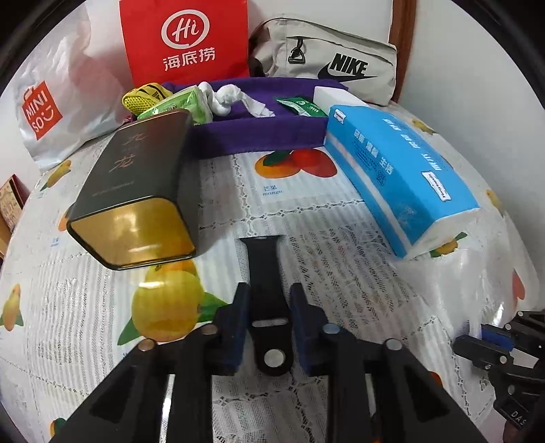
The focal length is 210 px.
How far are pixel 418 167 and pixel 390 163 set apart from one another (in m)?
0.023

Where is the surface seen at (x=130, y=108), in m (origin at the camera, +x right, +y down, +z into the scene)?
(-0.157, -0.145, 0.165)

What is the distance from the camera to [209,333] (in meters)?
0.075

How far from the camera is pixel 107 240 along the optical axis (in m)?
0.101

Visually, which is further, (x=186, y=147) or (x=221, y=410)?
(x=186, y=147)

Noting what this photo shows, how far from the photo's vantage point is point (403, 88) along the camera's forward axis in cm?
45.8

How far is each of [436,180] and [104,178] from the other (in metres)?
0.223

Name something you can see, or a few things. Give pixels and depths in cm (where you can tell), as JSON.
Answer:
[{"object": "fruit-print tablecloth", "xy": [306, 210], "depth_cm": 16.7}, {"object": "black watch strap", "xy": [267, 300], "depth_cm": 12.4}, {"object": "red bag", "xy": [185, 37]}]

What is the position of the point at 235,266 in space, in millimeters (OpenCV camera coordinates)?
(-22, 20, 137)

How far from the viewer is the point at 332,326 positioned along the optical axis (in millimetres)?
80

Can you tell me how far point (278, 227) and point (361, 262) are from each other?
0.067 meters

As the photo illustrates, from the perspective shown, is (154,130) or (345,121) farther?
(345,121)

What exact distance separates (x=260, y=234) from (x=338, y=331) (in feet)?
0.303

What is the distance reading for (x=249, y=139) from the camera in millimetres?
199

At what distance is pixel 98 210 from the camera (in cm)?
8.3

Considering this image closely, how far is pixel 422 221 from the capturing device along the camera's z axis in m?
0.107

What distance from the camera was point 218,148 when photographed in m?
0.198

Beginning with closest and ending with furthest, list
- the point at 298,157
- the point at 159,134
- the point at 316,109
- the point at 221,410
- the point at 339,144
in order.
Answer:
the point at 221,410, the point at 159,134, the point at 339,144, the point at 298,157, the point at 316,109
